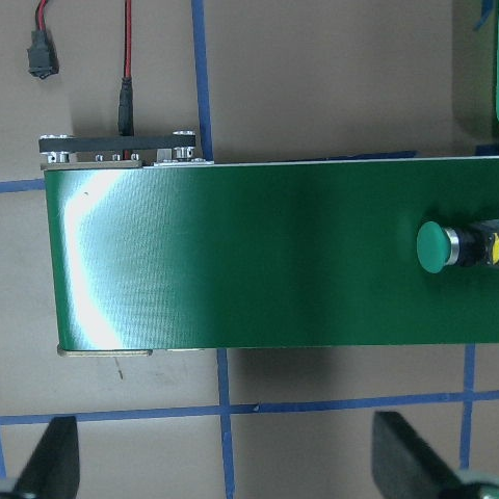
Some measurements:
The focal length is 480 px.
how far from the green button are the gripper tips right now Around 26.6 cm
